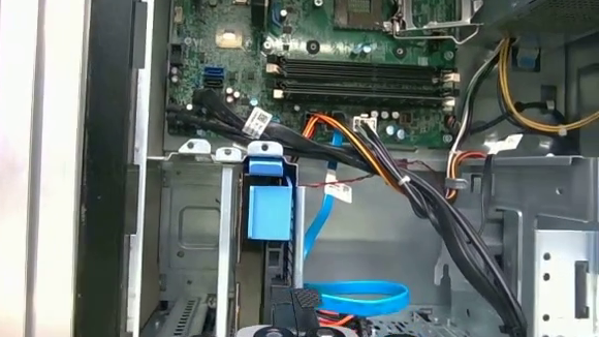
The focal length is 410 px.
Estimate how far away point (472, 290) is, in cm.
32.0
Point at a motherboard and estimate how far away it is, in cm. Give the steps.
Position in the image: (351, 20)
Opposite edges: (174, 8), (454, 23)
Size in the image = √((454 - 174)² + (23 - 8)²) = 280 px
True size ≈ 23.1 cm
Depth = focal length · true size / size in the image = 410 · 23.1 / 280 = 33.8 cm
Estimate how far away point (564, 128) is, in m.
0.304
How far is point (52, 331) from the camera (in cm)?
34.8
